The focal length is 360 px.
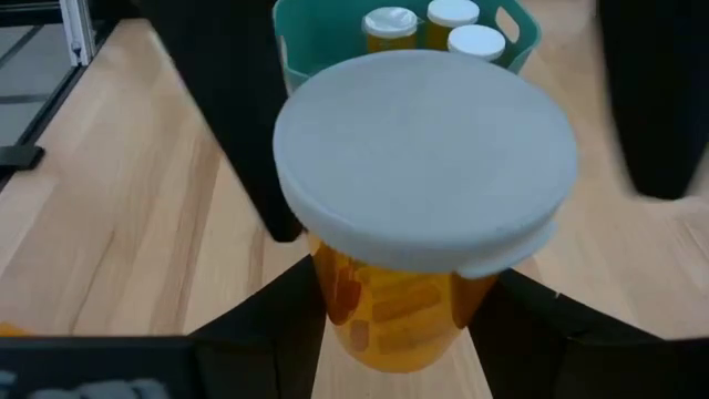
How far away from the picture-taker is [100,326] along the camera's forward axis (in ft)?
0.745

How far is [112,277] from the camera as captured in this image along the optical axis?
0.248 m

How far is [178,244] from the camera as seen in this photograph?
0.262 metres

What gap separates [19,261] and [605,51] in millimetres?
357

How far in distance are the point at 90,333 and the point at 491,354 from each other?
249 mm

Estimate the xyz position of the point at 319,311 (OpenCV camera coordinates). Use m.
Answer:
(-0.009, 0.027, 0.088)

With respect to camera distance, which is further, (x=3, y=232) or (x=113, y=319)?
(x=3, y=232)

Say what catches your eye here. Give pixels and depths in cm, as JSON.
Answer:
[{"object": "held bottle", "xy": [421, 200], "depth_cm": 4.7}]

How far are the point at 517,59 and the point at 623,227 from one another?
0.142 metres

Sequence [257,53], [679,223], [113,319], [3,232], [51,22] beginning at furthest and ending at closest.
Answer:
[51,22]
[3,232]
[679,223]
[113,319]
[257,53]

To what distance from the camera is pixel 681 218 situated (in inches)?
10.06

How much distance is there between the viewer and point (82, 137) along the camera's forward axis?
0.338m

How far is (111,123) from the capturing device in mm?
349

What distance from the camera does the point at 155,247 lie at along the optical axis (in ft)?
0.857

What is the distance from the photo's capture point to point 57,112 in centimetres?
36.4

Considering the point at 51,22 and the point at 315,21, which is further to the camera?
the point at 51,22

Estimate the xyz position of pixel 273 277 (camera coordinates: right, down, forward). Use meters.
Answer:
(-0.056, 0.052, 0.242)

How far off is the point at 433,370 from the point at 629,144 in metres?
0.176
